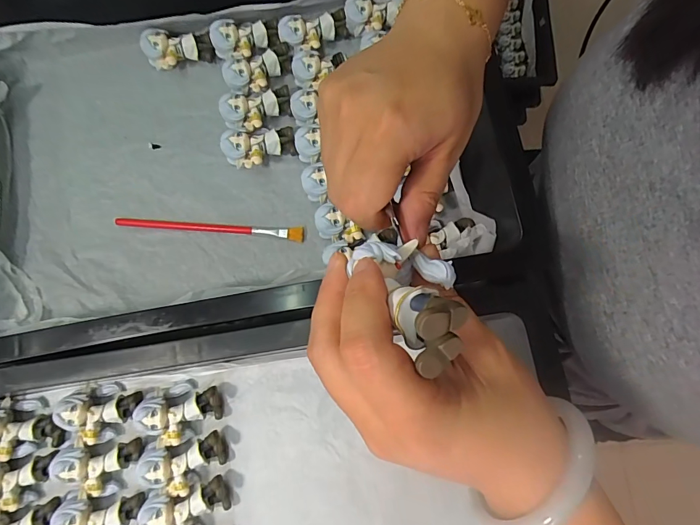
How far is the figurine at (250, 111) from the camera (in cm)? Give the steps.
Edge pixels: (219, 111), (290, 101)
Real span across the view ≈ 6.4 cm
Span in the image = √((290 - 219)² + (111 - 101)²) = 72 px
Focal length ≈ 390 px
Distance from the camera = focal length × real span / span in the image = 390 × 6.4 / 72 = 34.7 cm
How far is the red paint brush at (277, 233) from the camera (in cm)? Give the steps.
Edge pixels: (116, 225), (305, 235)
Real span across the view ≈ 16.7 cm
Span in the image = √((305 - 116)² + (235 - 225)²) = 189 px
Distance from the camera = focal length × real span / span in the image = 390 × 16.7 / 189 = 34.5 cm
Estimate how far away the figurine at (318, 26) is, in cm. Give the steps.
Edge pixels: (278, 37), (347, 28)
Real span across the view ≈ 6.5 cm
Span in the image = √((347 - 278)² + (37 - 28)²) = 70 px
Distance from the camera = focal length × real span / span in the image = 390 × 6.5 / 70 = 36.2 cm
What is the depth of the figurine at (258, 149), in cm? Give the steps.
Edge pixels: (221, 150), (294, 145)
Real span across the view ≈ 6.5 cm
Span in the image = √((294 - 221)² + (150 - 145)²) = 73 px
Distance from the camera = focal length × real span / span in the image = 390 × 6.5 / 73 = 34.7 cm
